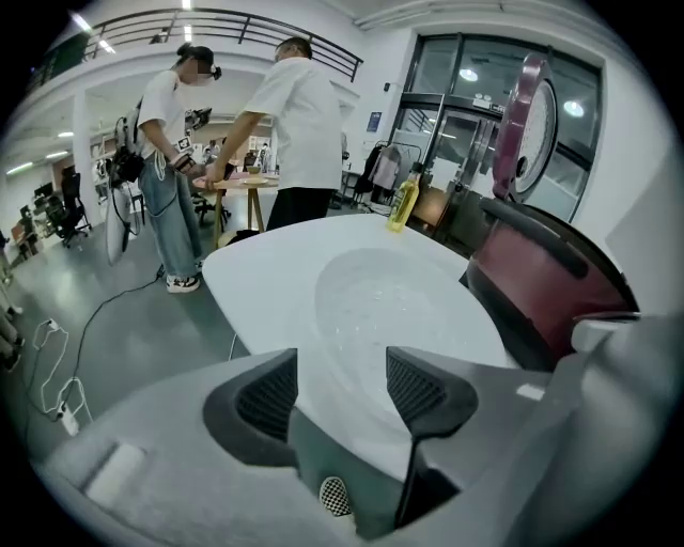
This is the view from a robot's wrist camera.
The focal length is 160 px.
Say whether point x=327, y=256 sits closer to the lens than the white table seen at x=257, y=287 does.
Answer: nope
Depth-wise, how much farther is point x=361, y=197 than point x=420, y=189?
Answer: 0.74 m
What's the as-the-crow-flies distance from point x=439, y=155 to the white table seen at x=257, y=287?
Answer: 3.50 m
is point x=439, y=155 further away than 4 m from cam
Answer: nope
